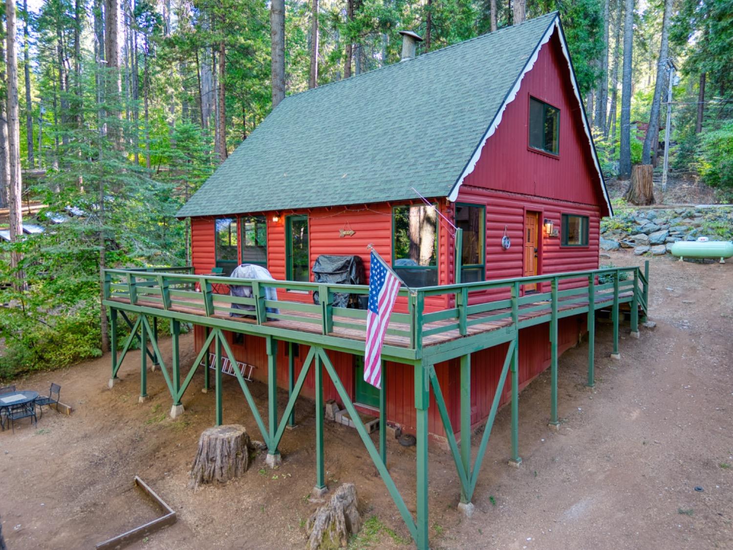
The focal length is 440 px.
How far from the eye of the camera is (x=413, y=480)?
24.8ft

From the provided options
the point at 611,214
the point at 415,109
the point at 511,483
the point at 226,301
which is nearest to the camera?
the point at 511,483

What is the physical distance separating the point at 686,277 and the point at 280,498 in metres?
16.1

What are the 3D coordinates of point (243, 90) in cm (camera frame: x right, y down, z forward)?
(-655, -978, 2338)

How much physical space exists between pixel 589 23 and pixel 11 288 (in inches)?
1006

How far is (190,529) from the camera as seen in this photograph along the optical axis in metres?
6.89

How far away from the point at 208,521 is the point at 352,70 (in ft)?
73.6

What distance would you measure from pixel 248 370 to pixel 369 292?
26.1ft

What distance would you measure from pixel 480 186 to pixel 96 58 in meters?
36.1

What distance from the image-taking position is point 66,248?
1296cm

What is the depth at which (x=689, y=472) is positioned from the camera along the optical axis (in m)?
7.30

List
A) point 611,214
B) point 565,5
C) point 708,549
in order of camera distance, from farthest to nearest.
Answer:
point 565,5
point 611,214
point 708,549

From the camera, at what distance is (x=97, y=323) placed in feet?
51.0

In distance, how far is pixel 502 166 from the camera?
9.38 m

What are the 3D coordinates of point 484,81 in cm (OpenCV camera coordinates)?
(262, -429, 978)

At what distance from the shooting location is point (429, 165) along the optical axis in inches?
335

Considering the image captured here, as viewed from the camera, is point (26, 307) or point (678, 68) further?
point (678, 68)

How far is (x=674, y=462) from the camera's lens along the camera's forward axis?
298 inches

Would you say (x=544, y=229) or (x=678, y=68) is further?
(x=678, y=68)

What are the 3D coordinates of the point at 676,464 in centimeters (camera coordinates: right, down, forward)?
(529, 323, 751)

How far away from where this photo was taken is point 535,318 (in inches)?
335

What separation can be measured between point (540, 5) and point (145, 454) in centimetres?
2264
